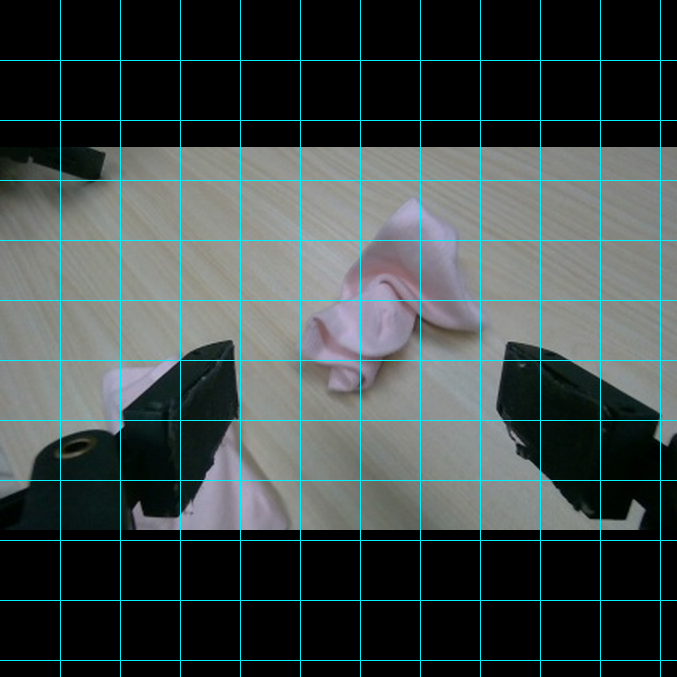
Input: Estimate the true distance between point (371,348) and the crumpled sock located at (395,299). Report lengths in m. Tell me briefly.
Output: About 0.031 meters.
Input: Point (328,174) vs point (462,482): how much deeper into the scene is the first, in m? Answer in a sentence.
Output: The gap is 0.097 meters.
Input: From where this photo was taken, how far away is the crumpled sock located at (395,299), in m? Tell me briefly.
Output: Approximately 0.182 meters.
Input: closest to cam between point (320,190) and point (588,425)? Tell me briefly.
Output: Point (588,425), it seems.
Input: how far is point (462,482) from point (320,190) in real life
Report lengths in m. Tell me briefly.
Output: Around 0.209 meters, point to point.
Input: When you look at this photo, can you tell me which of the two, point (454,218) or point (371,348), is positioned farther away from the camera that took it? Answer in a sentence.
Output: The farther one is point (454,218).
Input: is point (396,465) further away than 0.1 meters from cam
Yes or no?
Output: yes
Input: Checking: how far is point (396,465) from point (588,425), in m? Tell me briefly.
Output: 0.112 meters
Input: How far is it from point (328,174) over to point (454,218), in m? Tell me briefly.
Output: Close to 0.098 meters.
